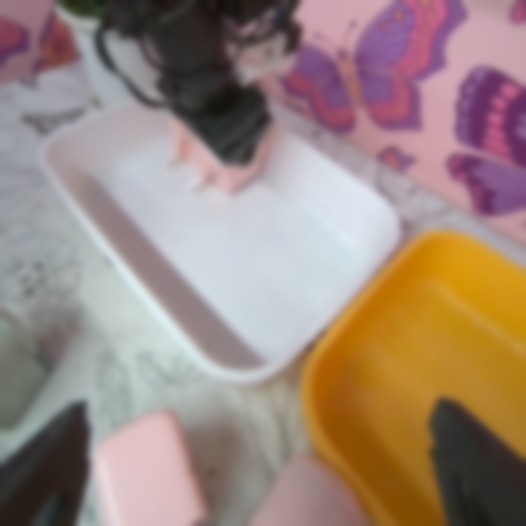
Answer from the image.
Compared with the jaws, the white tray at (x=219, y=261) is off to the left.
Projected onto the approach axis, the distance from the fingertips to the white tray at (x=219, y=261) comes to 28 cm.
